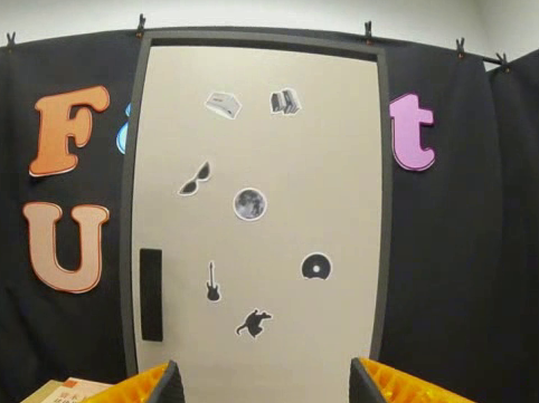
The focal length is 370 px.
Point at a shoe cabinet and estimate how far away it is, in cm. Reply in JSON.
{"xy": [258, 243], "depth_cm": 46.3}
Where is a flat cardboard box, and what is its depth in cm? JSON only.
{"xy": [66, 399], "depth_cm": 61.3}
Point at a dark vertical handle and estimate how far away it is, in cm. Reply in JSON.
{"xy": [150, 294], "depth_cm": 43.7}
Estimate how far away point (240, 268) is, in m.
0.46
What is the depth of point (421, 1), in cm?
138.7
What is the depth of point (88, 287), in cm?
95.6
